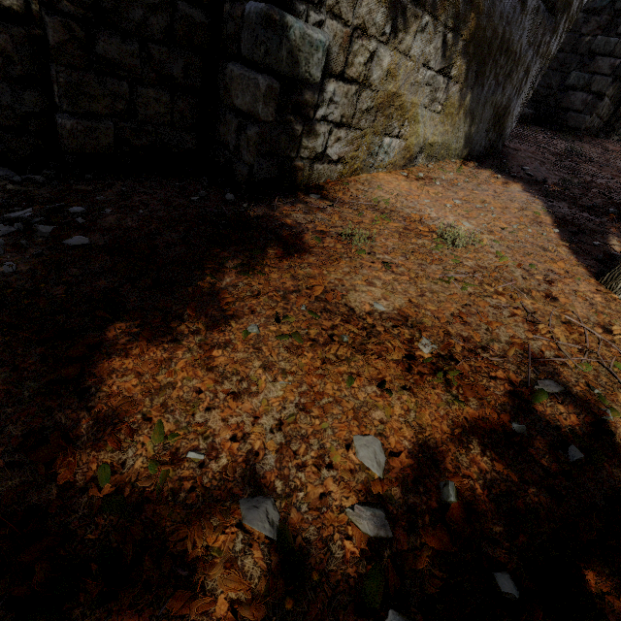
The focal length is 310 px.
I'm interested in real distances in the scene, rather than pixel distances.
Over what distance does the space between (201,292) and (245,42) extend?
2.43 metres

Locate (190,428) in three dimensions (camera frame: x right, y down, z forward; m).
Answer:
(-0.49, 0.49, 1.28)

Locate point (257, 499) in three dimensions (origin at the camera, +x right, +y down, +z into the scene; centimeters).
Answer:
(-19, 68, 112)

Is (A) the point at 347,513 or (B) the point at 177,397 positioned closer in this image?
(A) the point at 347,513

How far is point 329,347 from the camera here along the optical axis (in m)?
1.67

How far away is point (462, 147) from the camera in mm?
5559

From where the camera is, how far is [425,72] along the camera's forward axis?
3.96 m

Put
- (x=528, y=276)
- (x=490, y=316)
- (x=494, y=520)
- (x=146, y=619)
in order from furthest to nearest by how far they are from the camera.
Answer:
(x=528, y=276)
(x=490, y=316)
(x=494, y=520)
(x=146, y=619)

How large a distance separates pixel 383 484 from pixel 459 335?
3.52ft

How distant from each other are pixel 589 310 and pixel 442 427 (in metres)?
1.78

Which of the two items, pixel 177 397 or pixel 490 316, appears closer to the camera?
pixel 177 397

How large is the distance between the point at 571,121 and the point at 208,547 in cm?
1290

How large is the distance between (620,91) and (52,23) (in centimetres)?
1346

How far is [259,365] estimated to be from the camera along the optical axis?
5.08 ft

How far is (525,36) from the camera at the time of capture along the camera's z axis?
475cm

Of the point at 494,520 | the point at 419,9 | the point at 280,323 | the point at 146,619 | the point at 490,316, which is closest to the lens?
the point at 146,619

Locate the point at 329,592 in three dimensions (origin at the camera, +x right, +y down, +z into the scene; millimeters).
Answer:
(59, 885, 975)

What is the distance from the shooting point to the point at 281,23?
2.56 meters

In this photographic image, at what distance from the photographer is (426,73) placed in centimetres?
398

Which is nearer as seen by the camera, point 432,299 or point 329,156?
point 432,299

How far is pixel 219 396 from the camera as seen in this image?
1.39m

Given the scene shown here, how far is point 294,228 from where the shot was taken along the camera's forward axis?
2900 mm

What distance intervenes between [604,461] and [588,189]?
5732 millimetres
